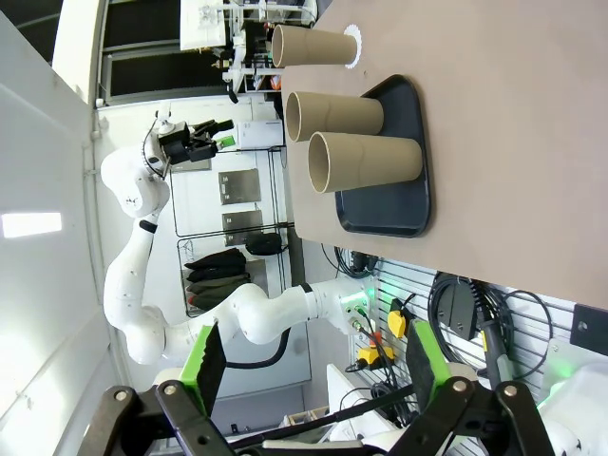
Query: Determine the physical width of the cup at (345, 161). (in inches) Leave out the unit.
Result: 2.8
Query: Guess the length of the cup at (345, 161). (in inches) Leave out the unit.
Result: 6.7
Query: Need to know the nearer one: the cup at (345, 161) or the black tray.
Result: cup
